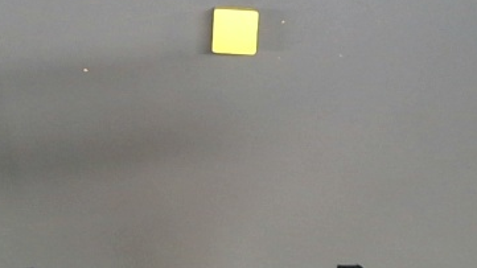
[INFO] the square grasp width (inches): 2.1
